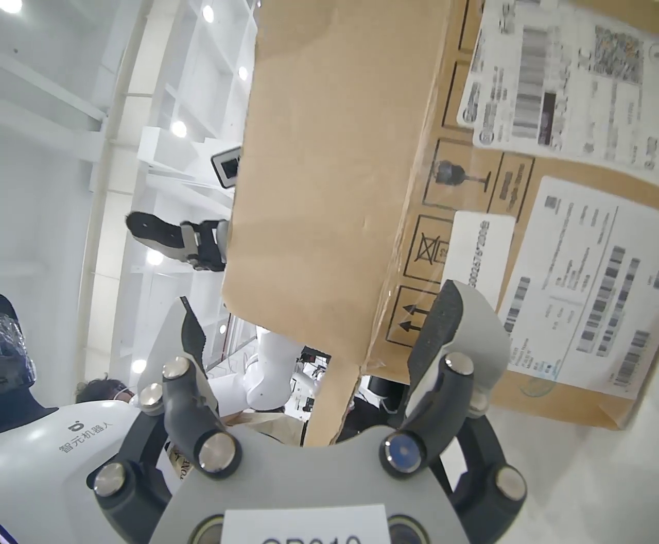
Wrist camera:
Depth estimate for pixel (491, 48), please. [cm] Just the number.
11.4
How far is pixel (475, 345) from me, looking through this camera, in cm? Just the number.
7.7
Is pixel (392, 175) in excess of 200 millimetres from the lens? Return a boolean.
False
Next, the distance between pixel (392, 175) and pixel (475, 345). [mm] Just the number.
92
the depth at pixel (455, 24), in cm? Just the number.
11.4
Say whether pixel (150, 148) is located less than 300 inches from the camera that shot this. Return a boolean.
True
